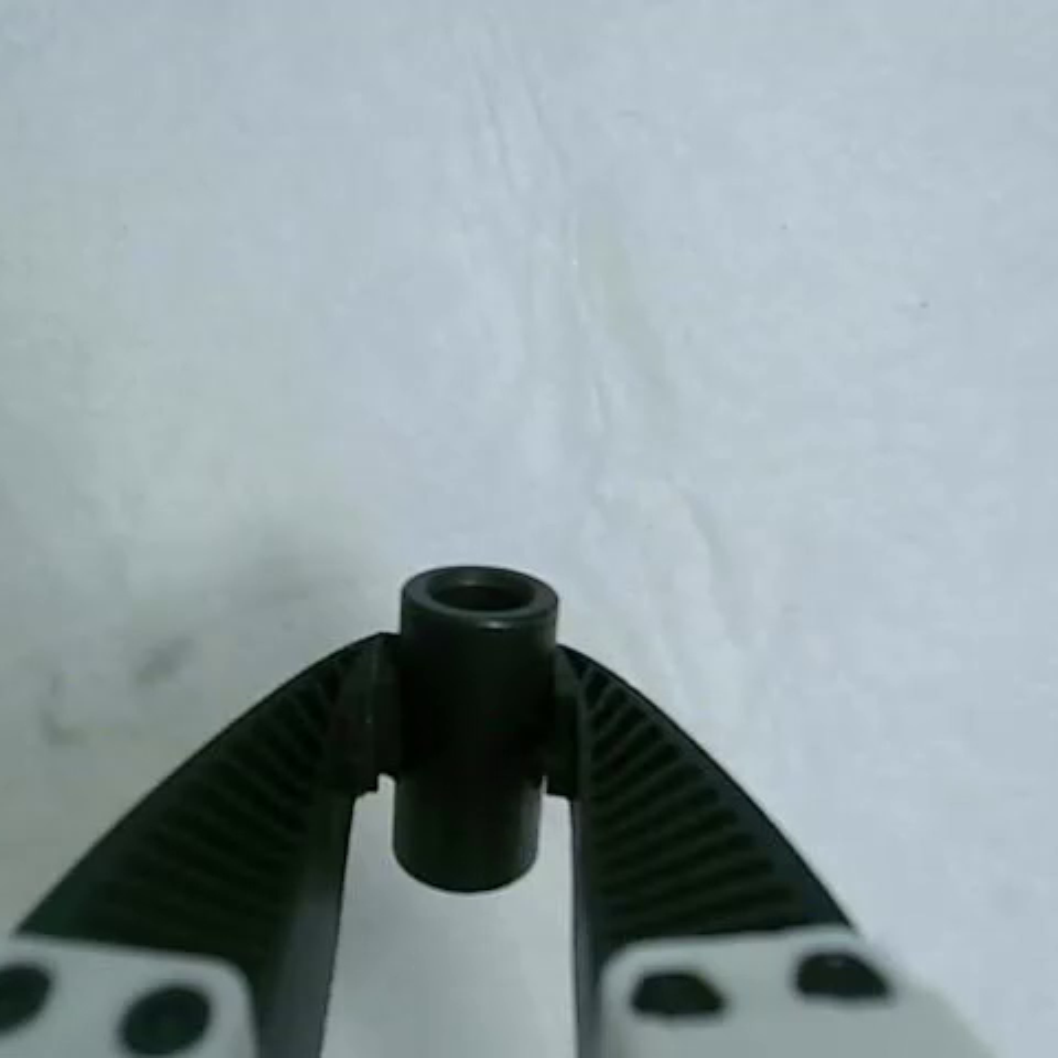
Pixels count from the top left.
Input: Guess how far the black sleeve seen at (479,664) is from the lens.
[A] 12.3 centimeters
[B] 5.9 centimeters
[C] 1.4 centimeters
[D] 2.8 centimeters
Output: A
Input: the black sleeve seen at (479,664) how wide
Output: 2.0 centimeters.
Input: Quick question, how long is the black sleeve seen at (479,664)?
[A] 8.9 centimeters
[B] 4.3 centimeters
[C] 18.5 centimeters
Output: B
